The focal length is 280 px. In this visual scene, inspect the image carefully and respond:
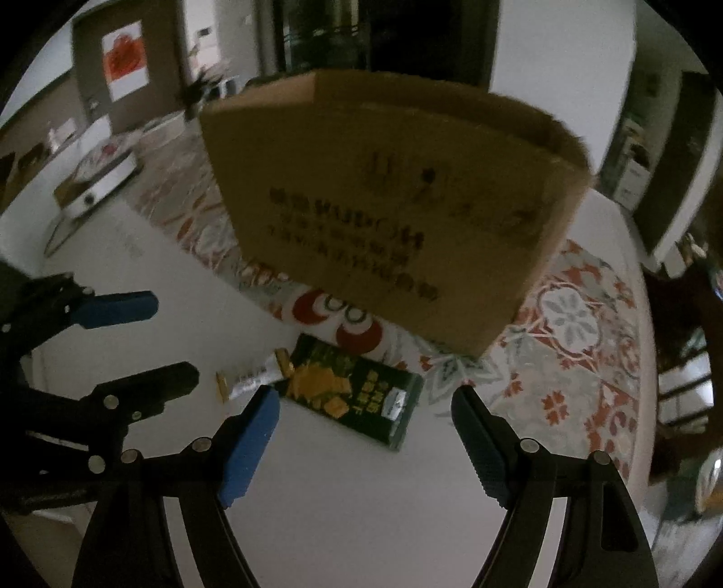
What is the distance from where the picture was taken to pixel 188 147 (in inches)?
19.91

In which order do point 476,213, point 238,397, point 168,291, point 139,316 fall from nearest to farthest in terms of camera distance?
point 476,213, point 139,316, point 238,397, point 168,291

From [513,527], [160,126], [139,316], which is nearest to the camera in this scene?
[513,527]

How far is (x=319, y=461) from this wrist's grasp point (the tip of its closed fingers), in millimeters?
64

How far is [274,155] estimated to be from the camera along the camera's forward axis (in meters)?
0.13

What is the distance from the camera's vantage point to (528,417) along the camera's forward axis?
16.2 centimetres

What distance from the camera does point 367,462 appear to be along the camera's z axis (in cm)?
14.9

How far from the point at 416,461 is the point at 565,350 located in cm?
15.6

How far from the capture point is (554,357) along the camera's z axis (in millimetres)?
188

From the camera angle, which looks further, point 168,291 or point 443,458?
point 168,291

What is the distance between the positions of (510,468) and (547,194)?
0.09 metres

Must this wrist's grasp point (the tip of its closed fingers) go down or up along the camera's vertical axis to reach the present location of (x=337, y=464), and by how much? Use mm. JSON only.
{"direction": "down", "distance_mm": 54}

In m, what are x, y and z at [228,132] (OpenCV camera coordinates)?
(-0.084, -0.109, 0.129)

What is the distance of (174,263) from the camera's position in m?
0.25

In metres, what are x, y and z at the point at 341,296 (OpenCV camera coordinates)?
(-0.019, -0.012, 0.213)

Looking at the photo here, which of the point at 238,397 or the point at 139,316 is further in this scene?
the point at 238,397

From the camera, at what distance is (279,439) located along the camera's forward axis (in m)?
0.16

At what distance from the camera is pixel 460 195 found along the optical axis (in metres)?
0.10

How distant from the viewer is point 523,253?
104 mm

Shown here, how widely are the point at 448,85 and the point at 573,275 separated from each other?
0.23 metres

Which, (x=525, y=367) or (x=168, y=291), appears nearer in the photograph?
(x=525, y=367)

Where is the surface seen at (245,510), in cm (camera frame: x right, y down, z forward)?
(-7.4, 12.1, 12.6)

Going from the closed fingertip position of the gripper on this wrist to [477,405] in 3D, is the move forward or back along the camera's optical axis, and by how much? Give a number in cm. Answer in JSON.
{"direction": "back", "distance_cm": 3.6}

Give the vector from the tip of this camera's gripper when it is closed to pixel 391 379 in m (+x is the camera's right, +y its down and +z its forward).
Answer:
(0.014, 0.006, 0.042)

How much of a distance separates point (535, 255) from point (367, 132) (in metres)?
0.09

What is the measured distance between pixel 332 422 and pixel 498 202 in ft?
0.49

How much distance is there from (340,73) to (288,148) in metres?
0.16
